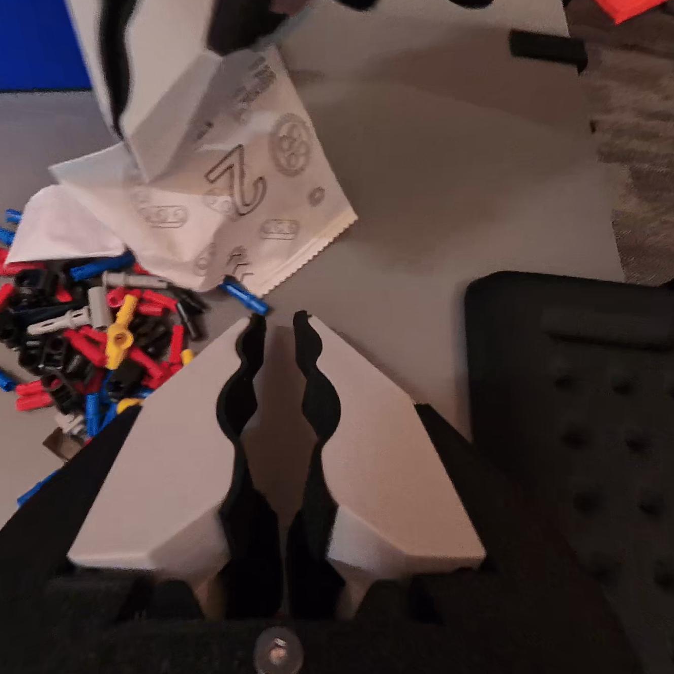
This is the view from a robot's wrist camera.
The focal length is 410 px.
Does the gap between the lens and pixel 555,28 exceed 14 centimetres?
yes

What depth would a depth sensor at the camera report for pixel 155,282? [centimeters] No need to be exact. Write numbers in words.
sixteen centimetres

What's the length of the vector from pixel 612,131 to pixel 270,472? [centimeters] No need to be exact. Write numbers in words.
one hundred sixty-nine centimetres

